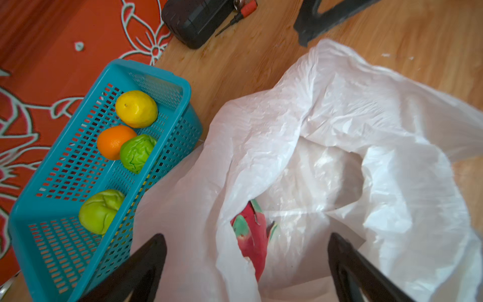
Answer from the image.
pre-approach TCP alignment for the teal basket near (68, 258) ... 0.297 metres left and 0.200 metres down
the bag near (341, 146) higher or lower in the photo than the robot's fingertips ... Higher
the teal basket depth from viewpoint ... 0.285 metres
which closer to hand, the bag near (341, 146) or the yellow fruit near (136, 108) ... The bag
